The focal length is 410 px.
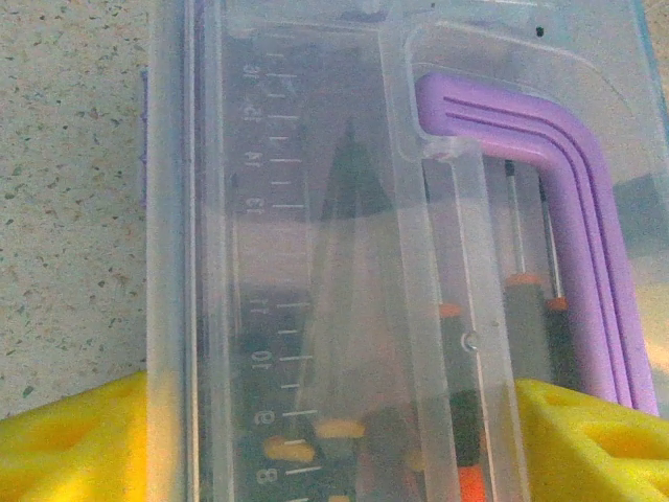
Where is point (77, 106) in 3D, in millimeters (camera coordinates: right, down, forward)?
(-119, -67, 187)

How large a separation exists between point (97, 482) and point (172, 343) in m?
0.025

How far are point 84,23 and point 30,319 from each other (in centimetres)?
14.2

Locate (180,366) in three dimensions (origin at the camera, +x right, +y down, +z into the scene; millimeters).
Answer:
(-29, 22, 75)

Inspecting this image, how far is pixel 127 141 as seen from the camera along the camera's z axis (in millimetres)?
193

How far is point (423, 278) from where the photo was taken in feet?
0.328

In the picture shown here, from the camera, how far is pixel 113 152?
0.622 ft

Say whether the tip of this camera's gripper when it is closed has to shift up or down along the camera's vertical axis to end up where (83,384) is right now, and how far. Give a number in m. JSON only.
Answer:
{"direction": "down", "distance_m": 0.021}

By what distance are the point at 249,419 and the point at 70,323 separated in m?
0.128

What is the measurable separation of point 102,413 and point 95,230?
0.434ft

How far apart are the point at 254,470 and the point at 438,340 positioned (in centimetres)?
4.8

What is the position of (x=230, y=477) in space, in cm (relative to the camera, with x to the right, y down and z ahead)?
(-2.0, 4.3, 7.7)

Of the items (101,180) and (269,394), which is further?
(101,180)

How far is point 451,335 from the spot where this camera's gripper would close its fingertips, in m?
0.030

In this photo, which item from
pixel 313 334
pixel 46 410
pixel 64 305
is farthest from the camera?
pixel 64 305

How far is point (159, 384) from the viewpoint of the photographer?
0.073 m

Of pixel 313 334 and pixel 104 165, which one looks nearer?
pixel 313 334

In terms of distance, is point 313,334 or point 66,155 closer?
point 313,334

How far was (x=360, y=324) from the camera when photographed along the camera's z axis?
0.320 feet

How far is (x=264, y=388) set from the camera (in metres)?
0.086

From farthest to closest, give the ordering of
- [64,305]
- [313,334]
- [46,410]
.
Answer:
1. [64,305]
2. [313,334]
3. [46,410]

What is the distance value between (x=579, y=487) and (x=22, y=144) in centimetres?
22.4

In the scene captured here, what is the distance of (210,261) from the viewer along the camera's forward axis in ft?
0.270

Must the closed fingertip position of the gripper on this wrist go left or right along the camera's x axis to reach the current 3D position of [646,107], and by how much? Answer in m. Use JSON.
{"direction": "right", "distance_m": 0.178}

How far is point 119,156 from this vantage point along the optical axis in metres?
0.190

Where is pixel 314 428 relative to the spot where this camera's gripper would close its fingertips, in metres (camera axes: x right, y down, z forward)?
(-0.006, 0.005, -0.005)

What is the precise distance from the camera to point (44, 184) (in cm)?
17.5
